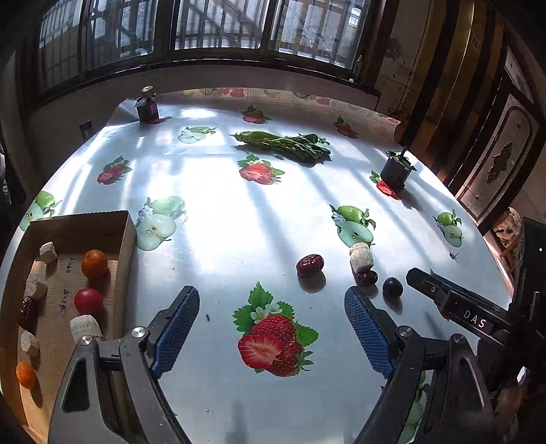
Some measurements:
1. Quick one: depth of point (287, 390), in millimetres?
142 millimetres
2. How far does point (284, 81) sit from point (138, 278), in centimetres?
119.3 centimetres
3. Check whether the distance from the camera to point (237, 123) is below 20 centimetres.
no
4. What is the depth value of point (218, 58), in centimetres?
84.9 centimetres
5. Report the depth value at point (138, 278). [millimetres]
185 millimetres
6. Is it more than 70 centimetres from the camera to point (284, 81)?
yes
